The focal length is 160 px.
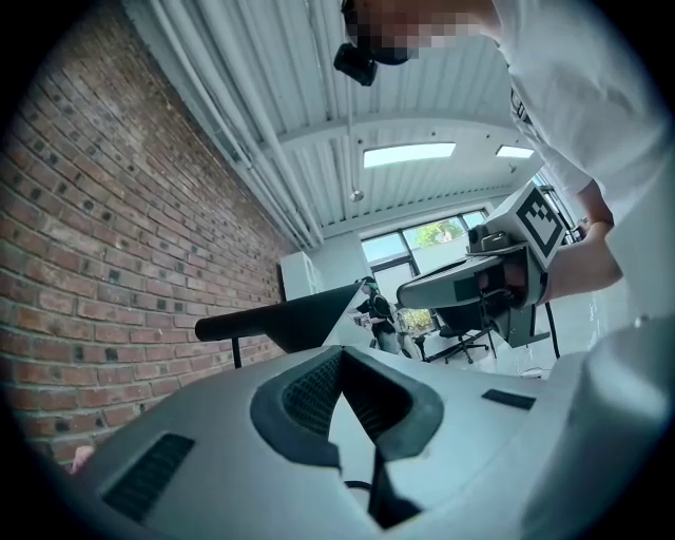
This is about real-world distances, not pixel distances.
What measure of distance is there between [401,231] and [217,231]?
3.311 m

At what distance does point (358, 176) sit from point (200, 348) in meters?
2.515

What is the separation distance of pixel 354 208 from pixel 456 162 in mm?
2061

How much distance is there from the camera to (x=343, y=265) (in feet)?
9.815

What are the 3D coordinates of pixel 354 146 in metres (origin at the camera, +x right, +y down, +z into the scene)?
(0.185, -1.489, 1.653)

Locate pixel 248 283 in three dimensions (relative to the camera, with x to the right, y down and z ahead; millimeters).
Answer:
(-667, 110, 1068)

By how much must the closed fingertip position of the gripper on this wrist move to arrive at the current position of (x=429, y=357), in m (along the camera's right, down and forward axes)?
(1.453, 1.390, 2.073)

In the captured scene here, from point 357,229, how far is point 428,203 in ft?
5.618

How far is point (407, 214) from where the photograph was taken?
306.9cm

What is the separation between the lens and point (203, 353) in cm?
52.1

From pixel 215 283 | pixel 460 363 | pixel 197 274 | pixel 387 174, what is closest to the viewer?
pixel 197 274

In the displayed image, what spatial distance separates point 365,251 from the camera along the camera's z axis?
3.306 meters

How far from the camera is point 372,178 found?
7.388 feet

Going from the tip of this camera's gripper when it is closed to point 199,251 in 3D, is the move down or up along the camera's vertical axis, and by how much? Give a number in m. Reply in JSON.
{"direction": "up", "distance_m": 0.140}

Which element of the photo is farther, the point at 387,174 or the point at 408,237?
the point at 408,237

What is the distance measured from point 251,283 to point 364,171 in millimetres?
2073

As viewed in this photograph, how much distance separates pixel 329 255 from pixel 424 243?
2065 millimetres

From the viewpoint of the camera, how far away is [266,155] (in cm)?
130.3

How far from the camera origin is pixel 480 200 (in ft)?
9.857

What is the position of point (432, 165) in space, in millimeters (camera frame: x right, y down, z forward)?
(1553, -1722, 2153)

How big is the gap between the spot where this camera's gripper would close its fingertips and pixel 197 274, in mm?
869

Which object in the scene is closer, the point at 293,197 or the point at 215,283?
the point at 215,283

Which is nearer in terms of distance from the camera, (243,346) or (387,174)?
(243,346)

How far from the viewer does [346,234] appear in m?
3.175

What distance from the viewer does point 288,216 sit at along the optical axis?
7.034ft

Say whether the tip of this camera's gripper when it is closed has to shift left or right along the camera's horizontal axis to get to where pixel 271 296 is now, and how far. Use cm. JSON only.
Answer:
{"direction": "left", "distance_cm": 62.4}

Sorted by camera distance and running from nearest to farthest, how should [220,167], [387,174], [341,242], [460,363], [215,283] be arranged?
[215,283] → [220,167] → [460,363] → [387,174] → [341,242]
